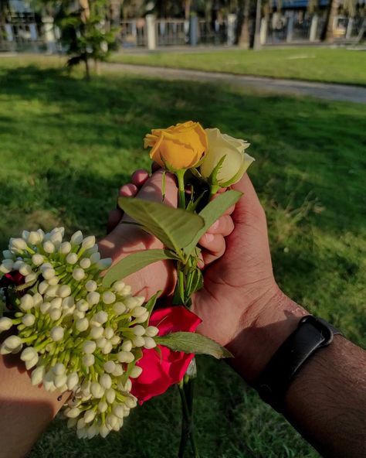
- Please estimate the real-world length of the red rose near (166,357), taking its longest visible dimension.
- 0.082 m
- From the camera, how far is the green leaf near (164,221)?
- 0.387 m
